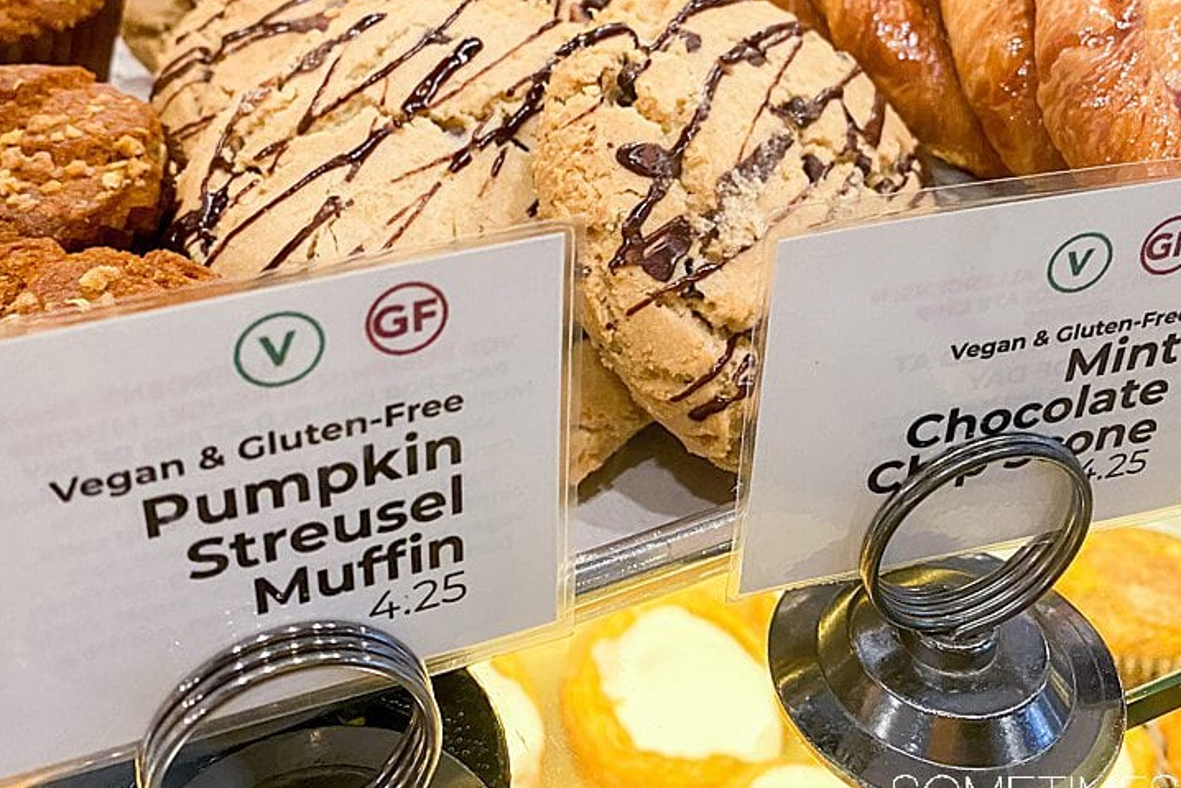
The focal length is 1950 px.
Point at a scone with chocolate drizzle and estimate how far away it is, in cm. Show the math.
Position in the image: (706, 190)
Opposite edges: (657, 417), (749, 0)
Size in pixels = √((749 − 657)² + (417 − 0)²) = 427 px
Actual size ≈ 8.6 cm
Depth = focal length × actual size ÷ size in pixels = 1950 × 8.6 ÷ 427 = 39.3 cm
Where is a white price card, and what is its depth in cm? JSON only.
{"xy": [213, 492], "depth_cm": 29.3}
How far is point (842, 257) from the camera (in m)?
0.308
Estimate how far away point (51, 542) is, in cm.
28.7
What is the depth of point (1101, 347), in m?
0.335
